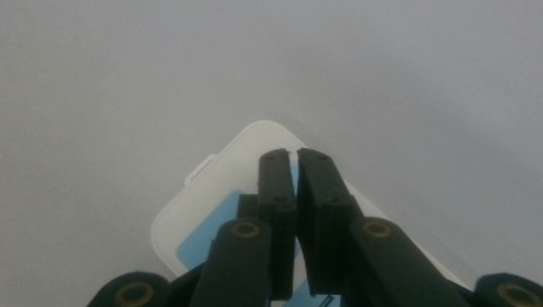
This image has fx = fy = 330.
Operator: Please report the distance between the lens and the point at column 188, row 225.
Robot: About 0.126 m.
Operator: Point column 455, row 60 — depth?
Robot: About 0.185 m.
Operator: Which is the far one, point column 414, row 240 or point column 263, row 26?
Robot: Point column 263, row 26.
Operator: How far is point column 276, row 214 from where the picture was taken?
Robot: About 0.075 m.
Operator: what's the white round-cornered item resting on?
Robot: It's on a plain pale grey surface.
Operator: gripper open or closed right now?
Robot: closed, or very nearly
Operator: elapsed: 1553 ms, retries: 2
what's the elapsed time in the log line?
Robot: 1553 ms
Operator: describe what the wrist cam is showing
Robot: A black two-finger gripper is in front of a white, round-cornered object with light blue areas, against a plain pale grey surface.
